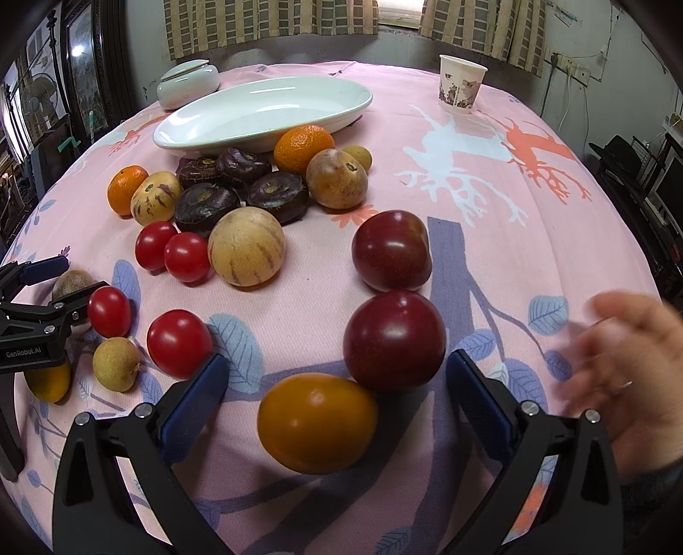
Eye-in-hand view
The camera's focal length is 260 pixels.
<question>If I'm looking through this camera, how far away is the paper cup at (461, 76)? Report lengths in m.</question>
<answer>0.250 m</answer>
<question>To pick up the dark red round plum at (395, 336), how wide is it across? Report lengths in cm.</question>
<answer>3.8 cm</answer>
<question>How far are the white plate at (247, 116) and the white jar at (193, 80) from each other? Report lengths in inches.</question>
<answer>9.7 in</answer>
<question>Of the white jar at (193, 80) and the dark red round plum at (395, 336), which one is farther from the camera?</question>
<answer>the white jar</answer>
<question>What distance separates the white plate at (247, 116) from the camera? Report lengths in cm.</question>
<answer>27.6 cm</answer>
